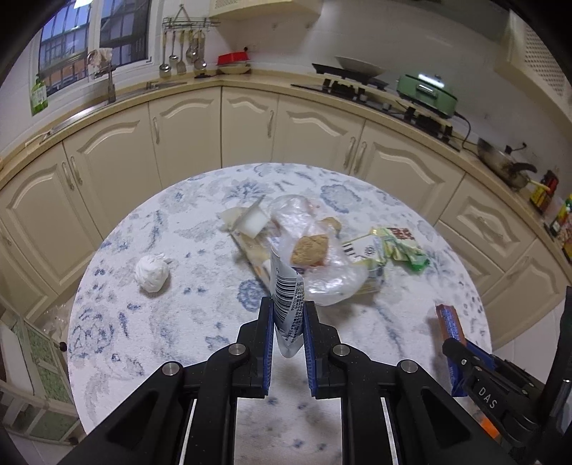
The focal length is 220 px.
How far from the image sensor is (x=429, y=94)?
0.509 metres

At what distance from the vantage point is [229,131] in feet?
3.632

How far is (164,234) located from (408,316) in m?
0.324

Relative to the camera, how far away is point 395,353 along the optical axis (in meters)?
0.200

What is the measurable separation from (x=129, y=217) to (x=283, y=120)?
835mm

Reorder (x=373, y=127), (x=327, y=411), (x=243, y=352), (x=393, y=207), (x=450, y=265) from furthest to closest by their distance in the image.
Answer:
(x=373, y=127) > (x=393, y=207) > (x=450, y=265) > (x=327, y=411) > (x=243, y=352)

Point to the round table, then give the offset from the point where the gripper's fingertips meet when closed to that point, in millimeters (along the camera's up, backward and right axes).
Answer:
(179, 322), offset (-35, -60, -104)

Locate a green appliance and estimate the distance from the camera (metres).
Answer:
[427,91], 0.499 metres

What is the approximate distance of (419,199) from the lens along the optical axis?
707 mm

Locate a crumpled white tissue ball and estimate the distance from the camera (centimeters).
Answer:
[152,274], 19.6 centimeters

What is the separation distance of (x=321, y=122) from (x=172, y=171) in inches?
32.22

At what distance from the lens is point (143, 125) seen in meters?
0.747

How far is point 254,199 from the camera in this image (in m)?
0.332

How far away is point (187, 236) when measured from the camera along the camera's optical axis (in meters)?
0.262

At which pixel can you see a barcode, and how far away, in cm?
[287, 304], 10.8 cm

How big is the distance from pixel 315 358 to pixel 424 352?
8.34 inches

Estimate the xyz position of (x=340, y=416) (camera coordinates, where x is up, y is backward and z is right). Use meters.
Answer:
(-0.150, -0.156, 0.049)

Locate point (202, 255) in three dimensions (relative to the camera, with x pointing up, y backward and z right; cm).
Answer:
(-0.5, -24.7, -9.8)

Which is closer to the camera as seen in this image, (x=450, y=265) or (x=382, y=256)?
(x=382, y=256)

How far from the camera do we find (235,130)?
107.7 cm

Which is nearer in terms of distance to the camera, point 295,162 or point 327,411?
point 327,411
